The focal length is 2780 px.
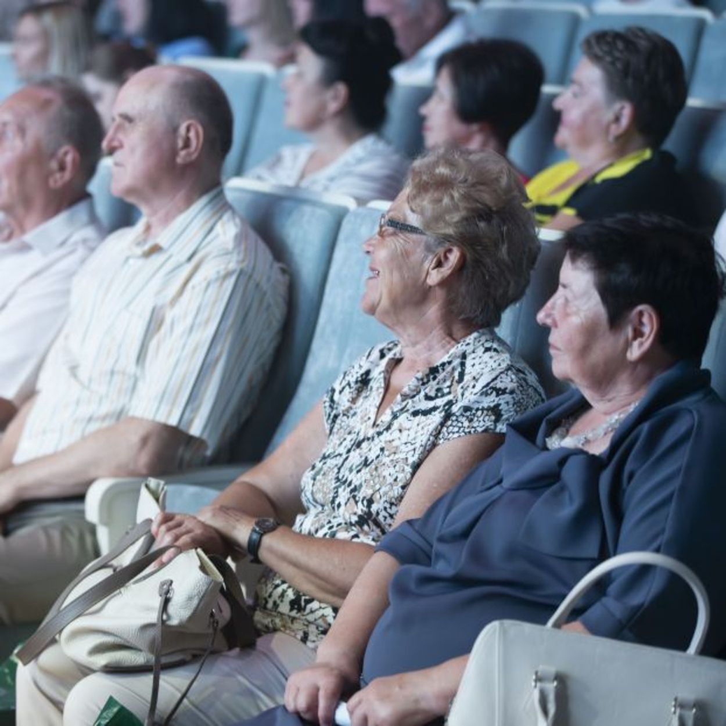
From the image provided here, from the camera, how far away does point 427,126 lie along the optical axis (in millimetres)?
7826

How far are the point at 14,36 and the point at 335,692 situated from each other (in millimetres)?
8615

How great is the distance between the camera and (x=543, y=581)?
11.0ft

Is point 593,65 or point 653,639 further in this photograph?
point 593,65

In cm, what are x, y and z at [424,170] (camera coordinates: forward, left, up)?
(423, -9, 29)

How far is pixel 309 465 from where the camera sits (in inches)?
182

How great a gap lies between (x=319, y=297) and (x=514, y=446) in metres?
1.77

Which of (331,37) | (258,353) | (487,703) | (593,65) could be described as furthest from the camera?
(331,37)

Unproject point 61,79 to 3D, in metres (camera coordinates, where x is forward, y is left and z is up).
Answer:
(6.61, 0.72, 0.67)

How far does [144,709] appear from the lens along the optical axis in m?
3.70

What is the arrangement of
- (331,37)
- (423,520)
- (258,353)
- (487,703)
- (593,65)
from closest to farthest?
1. (487,703)
2. (423,520)
3. (258,353)
4. (593,65)
5. (331,37)

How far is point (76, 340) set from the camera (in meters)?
5.55

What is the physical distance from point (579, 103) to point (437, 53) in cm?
357

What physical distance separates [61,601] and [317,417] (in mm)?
684

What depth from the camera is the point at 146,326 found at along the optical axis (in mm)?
5241

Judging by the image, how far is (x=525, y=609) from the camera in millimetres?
3368

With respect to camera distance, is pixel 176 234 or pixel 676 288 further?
pixel 176 234

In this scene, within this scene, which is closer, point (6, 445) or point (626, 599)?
point (626, 599)

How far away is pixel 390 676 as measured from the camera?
3.38 meters

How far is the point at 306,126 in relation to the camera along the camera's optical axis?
8.46 metres

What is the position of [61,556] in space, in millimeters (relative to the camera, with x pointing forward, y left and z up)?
(5022, 544, -349)

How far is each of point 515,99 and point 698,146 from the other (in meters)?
0.98

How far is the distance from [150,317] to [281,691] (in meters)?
1.50
